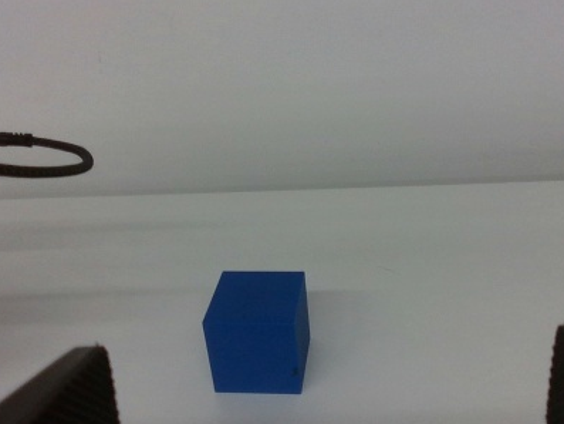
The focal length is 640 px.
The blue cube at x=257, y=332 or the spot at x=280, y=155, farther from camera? The spot at x=280, y=155
